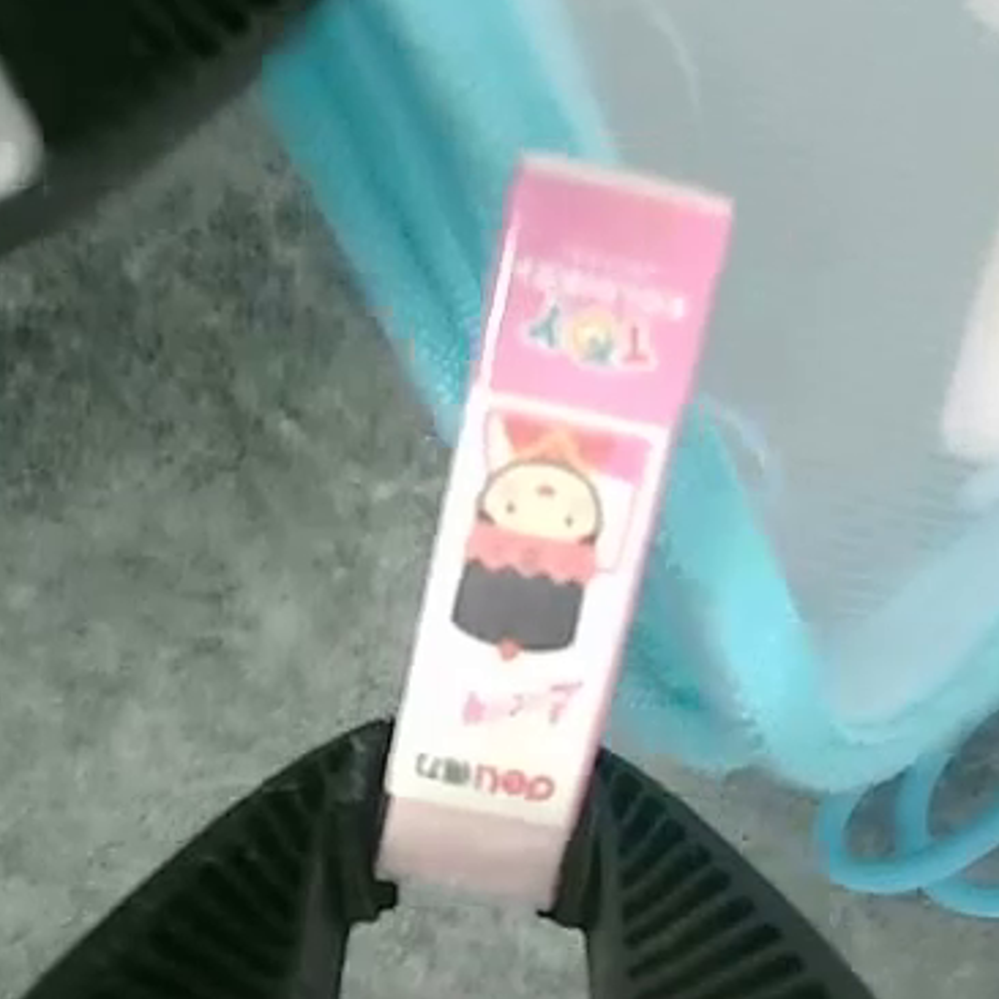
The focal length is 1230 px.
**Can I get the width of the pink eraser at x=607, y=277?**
1.9 centimetres.

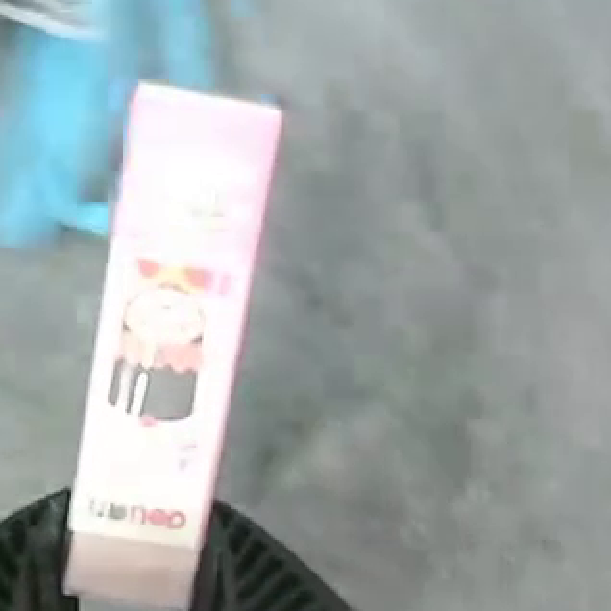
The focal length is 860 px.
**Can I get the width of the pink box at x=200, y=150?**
1.9 centimetres.

